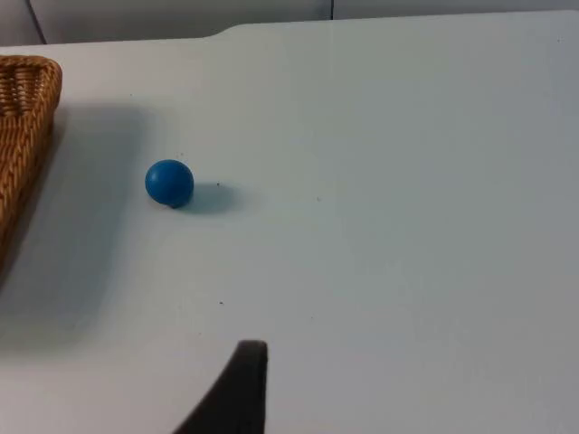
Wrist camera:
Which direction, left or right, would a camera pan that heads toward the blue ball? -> Left.
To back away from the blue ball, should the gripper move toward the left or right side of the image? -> Right.
